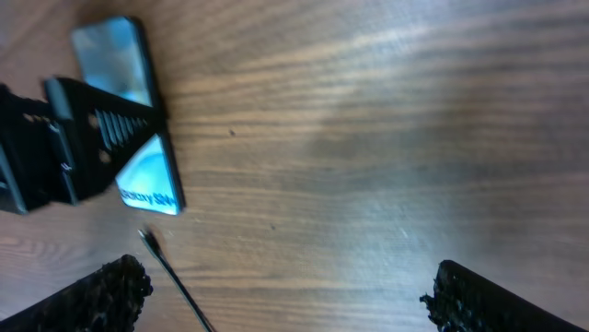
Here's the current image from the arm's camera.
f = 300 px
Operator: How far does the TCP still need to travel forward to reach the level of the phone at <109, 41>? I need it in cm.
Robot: About 16.7 cm along the axis.
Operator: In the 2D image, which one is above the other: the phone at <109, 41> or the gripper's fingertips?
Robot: In the 2D image, the phone at <109, 41> is above the gripper's fingertips.
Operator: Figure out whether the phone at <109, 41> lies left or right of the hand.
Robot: Left, no doubt.
